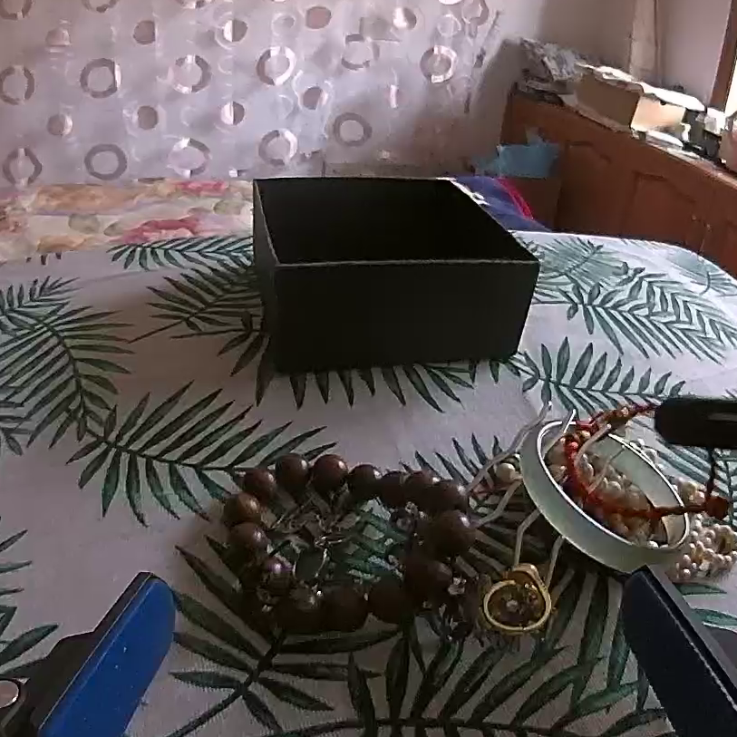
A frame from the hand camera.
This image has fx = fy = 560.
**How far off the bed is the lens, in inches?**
It's 6.3 inches up.

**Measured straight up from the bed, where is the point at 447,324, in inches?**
Its height is 1.0 inches.

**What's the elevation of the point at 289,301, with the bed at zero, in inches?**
Its height is 1.6 inches.

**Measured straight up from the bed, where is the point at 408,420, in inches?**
Its height is 0.0 inches.

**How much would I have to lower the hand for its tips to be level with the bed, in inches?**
The tips are 1.9 inches up.

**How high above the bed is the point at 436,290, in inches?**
Its height is 1.7 inches.

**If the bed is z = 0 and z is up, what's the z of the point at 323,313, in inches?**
Its height is 1.3 inches.

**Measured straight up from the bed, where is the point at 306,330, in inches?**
It's 1.0 inches up.

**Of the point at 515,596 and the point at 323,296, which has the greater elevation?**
It's the point at 323,296.

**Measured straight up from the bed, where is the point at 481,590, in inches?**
It's 0.8 inches up.

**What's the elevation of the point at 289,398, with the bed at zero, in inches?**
Its height is 0.0 inches.

